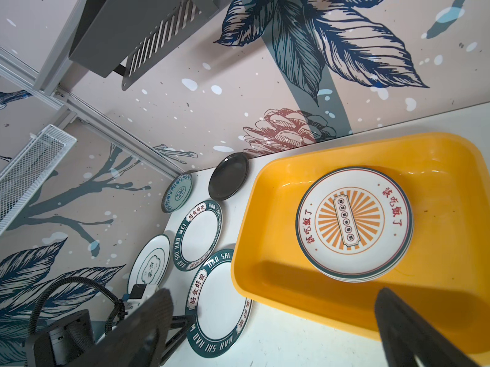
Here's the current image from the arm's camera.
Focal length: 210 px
Would nudging the camera rightward bring the top plate at column 353, row 218 closer to the middle of the view?
Yes.
If the wrist turned the camera toward the top plate at column 353, row 218, would it be turning right or left?
Right.
